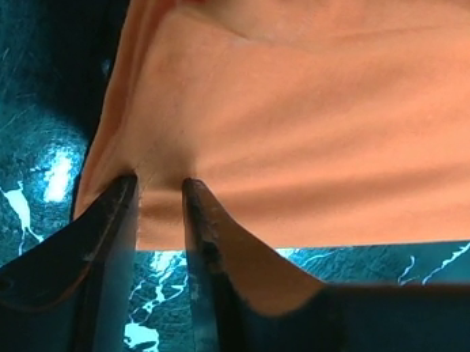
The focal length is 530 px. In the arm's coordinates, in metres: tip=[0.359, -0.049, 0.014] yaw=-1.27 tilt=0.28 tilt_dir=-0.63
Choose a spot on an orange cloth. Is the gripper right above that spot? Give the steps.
Orange cloth: at (357, 49)
Spot straight below the gripper: (155, 187)
Gap right in the image ≈ 0.048 m
Gap up in the image ≈ 0.043 m
Image right, in the arm's axes = (cos(yaw), sin(yaw)) = (cos(-1.27), sin(-1.27)) = (0.296, -0.955)
Image up, in the arm's axes = (-sin(yaw), cos(yaw)) = (0.955, 0.296)
Move = gap right × image right + gap up × image up = 0.048 × (0.296, -0.955) + 0.043 × (0.955, 0.296) = (0.055, -0.033) m
Target = tip + move = (0.359, -0.049) + (0.055, -0.033) = (0.414, -0.082) m
Distance to move = √(0.055² + (-0.033)²) = 0.064 m
Lined up (within 0.02 m)? 0.064 ≥ 0.02, so no
